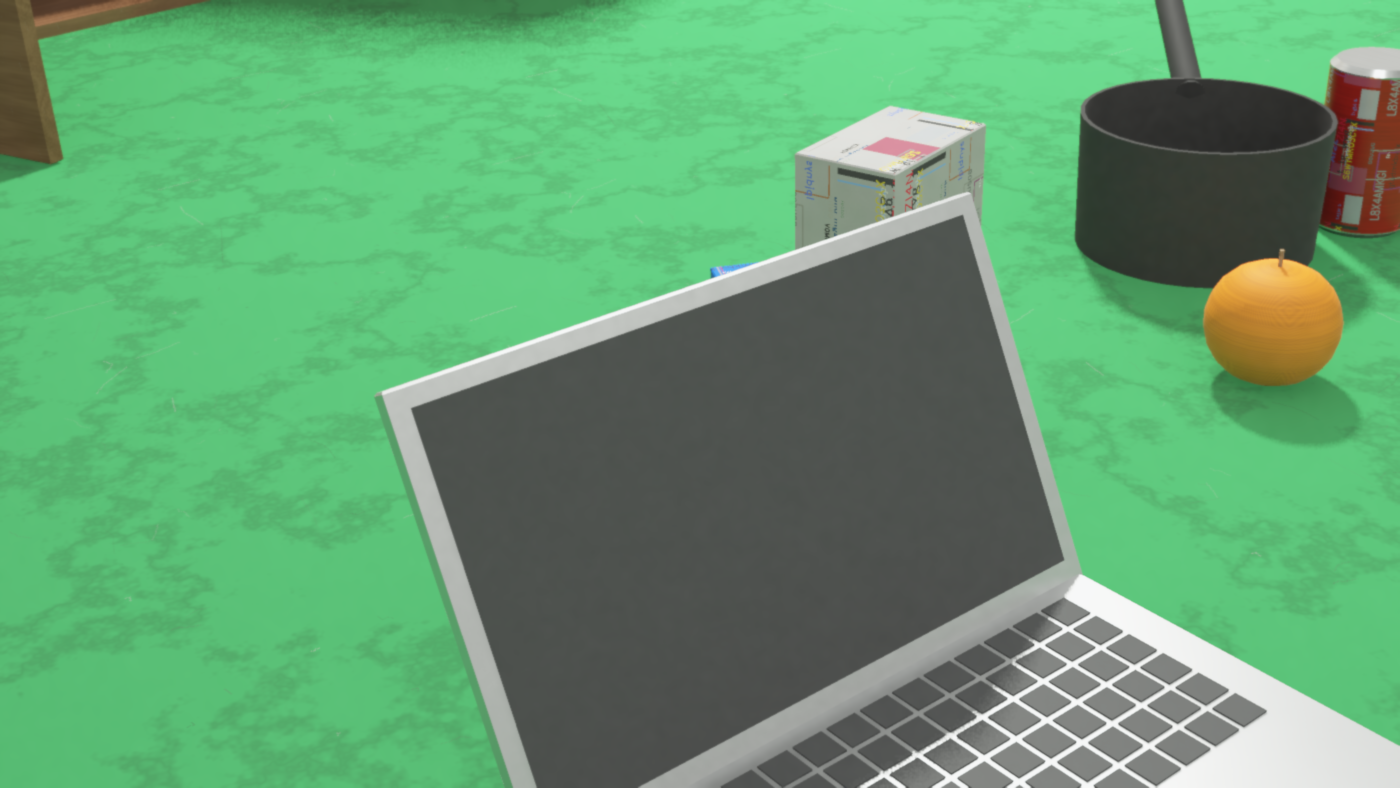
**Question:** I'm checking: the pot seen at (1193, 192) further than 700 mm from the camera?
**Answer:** Yep

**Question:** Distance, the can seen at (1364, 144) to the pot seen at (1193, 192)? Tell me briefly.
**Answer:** Somewhere around 157 mm.

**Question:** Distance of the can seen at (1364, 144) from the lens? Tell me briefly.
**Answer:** Around 1161 mm.

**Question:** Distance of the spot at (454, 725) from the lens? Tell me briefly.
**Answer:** Roughly 736 mm from the viewpoint.

